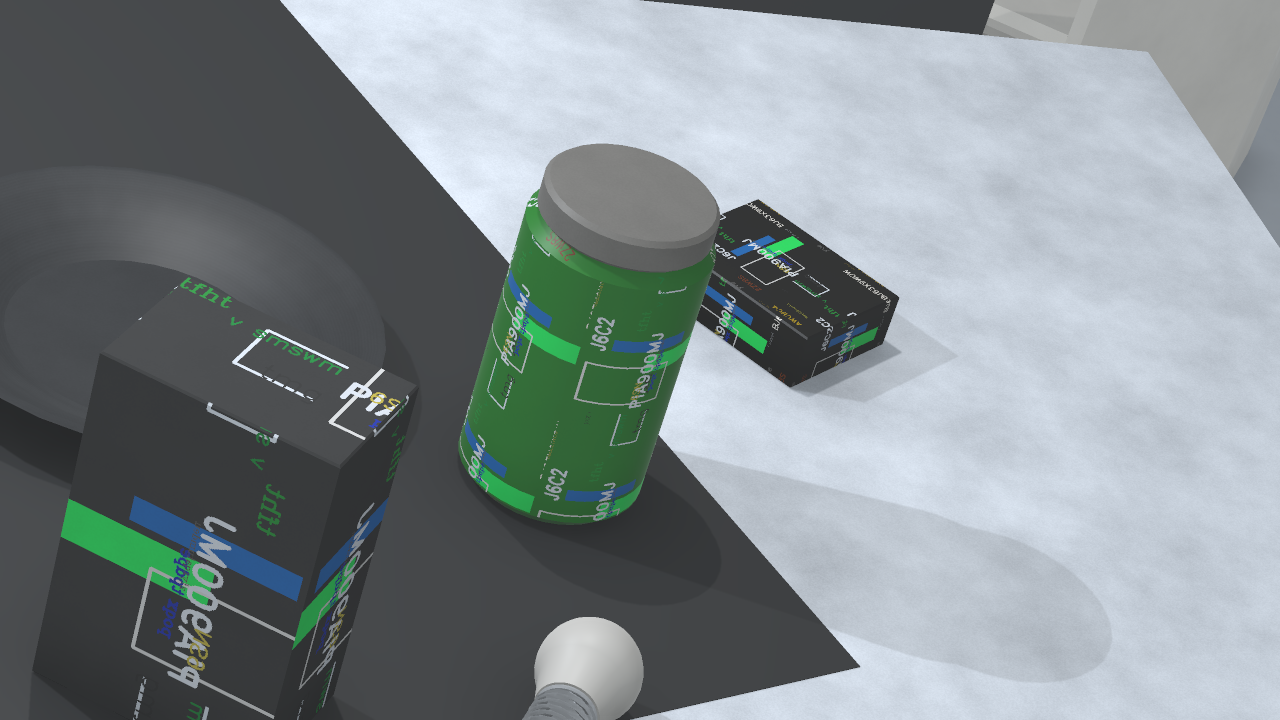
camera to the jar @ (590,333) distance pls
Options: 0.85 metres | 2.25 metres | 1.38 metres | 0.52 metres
1.38 metres

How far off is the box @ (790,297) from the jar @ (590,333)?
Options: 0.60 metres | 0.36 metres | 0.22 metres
0.22 metres

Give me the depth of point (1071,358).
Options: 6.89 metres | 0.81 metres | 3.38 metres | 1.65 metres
1.65 metres

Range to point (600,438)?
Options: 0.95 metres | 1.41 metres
1.41 metres

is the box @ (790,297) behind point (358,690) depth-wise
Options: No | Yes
Yes

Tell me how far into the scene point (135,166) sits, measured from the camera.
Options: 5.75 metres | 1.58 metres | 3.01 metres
1.58 metres

